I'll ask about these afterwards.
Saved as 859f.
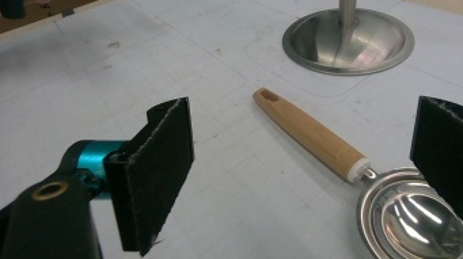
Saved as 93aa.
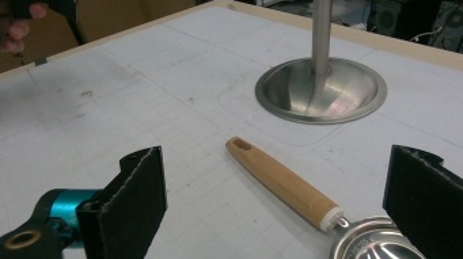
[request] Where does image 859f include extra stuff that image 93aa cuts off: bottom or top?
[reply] bottom
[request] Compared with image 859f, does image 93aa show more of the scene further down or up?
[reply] up
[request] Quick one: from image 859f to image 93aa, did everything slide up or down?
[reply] down
